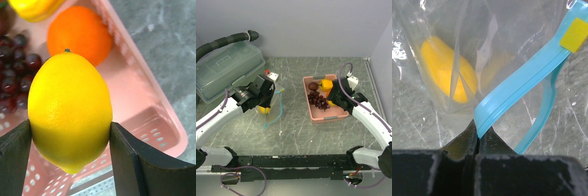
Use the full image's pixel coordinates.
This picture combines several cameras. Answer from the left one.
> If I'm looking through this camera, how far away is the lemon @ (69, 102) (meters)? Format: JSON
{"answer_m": 0.12}
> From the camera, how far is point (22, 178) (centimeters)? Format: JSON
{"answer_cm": 11}
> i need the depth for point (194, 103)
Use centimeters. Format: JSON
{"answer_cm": 27}
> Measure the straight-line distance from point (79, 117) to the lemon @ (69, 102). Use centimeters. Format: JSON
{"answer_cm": 1}
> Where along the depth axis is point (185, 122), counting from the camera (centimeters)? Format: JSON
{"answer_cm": 28}
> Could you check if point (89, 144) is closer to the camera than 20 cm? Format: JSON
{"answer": true}
